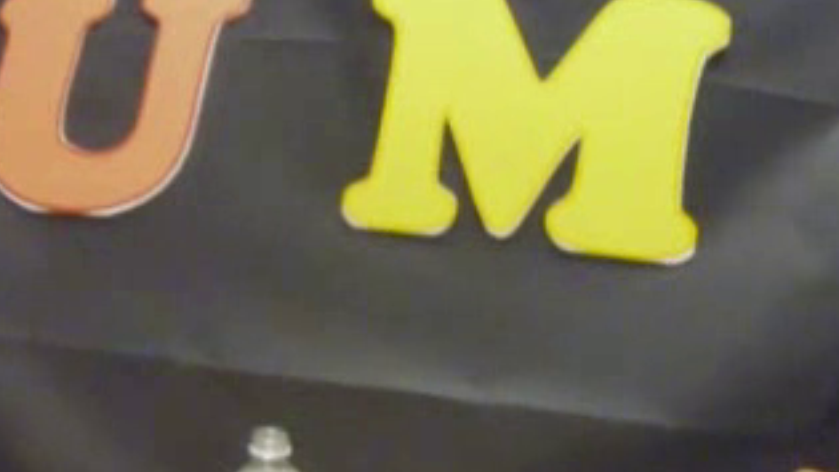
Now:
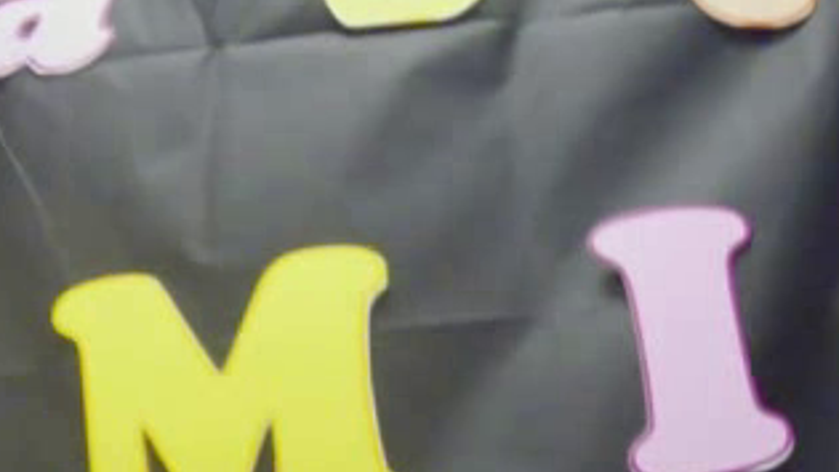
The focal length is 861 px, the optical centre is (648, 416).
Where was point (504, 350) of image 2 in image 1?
[816, 131]
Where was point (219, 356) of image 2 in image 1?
[545, 66]
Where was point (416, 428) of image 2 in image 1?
[715, 179]
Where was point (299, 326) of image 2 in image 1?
[632, 59]
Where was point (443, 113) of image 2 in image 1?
out of view
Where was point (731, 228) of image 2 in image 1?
out of view
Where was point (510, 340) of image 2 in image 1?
[823, 123]
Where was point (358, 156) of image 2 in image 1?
out of view
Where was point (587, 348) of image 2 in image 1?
out of view
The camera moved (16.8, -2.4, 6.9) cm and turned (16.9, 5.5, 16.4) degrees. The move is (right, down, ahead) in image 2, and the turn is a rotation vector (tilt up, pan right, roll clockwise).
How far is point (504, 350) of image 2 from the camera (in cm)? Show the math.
Match in image 1: (816, 131)
Lens distortion: too large to triangulate
Depth by eye ≈ 82.2 cm
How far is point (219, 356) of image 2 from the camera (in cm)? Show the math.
Match in image 1: (545, 66)
Lens distortion: too large to triangulate
Depth by eye ≈ 76.1 cm
